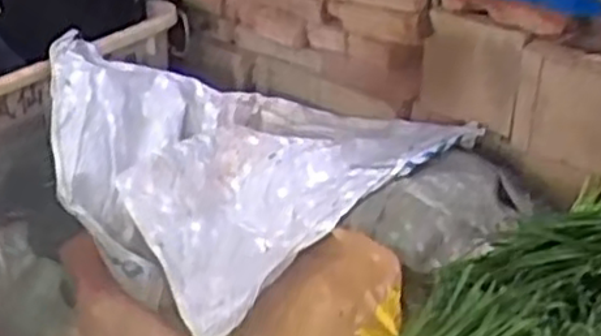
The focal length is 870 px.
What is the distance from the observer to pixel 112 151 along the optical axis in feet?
5.18

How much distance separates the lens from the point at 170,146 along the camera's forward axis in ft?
5.30

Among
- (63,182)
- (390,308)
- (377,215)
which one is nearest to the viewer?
(390,308)

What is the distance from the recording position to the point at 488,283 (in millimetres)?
1044

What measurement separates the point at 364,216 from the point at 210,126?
1.421ft

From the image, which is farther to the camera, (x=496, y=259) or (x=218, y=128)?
(x=218, y=128)

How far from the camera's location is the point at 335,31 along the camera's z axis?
1.75 metres

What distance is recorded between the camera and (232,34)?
201.6 cm

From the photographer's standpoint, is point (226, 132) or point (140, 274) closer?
point (140, 274)

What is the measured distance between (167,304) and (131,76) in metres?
0.48

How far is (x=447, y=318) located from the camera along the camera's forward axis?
1.00m

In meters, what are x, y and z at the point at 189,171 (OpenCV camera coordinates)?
(-0.197, 0.006, 1.531)

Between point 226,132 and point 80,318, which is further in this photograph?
point 226,132

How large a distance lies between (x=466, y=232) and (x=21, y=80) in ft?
2.84

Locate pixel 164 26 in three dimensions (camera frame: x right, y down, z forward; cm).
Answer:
(-29.7, -31.0, 189.4)

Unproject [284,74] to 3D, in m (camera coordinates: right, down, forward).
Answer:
(-0.033, -0.199, 1.847)

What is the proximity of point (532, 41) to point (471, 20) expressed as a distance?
190 millimetres

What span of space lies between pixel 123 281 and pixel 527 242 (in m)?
0.69

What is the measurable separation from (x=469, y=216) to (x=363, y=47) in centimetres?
47.9

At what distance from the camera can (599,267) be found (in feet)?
3.71

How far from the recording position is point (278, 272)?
1378 mm

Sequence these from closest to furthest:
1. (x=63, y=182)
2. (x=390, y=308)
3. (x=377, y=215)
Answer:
(x=390, y=308)
(x=377, y=215)
(x=63, y=182)

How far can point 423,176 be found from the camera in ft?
4.64
